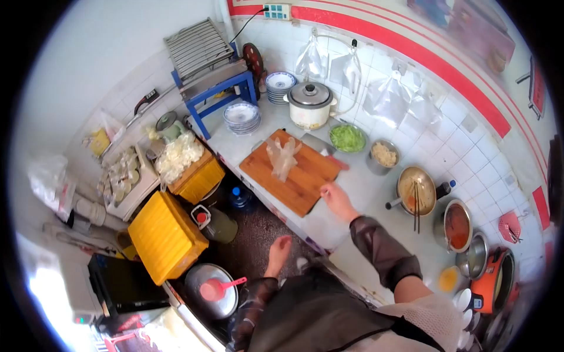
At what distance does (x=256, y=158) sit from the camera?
829mm

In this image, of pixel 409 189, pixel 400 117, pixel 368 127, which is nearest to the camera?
pixel 400 117

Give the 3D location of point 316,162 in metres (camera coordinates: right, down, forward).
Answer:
(0.133, -0.083, 0.829)

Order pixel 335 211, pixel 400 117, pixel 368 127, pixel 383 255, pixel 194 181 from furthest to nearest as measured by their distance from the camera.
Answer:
pixel 194 181
pixel 368 127
pixel 400 117
pixel 335 211
pixel 383 255

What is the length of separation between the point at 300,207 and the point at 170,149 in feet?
2.706

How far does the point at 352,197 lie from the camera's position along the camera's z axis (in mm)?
786

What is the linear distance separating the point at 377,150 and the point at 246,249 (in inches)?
47.86

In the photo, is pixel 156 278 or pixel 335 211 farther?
pixel 156 278

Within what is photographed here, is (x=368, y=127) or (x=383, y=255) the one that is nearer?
(x=383, y=255)

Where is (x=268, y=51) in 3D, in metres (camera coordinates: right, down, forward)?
(-0.112, -0.775, 0.879)

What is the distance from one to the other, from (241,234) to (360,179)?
1.077 m

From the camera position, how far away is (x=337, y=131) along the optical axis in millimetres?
883

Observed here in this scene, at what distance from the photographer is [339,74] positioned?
70.7cm

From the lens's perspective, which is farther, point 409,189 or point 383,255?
point 409,189

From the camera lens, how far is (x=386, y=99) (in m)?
0.614

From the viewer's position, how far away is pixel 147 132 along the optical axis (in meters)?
0.855

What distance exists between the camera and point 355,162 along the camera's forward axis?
2.708 ft

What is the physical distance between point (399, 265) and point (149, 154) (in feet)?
4.310

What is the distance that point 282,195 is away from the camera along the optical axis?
750mm

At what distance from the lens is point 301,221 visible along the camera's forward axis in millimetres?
732

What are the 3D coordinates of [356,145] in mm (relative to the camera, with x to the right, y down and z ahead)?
(341, -170, 837)

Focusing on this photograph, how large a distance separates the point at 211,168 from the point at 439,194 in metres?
1.240

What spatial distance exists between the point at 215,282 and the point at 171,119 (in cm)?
106.3
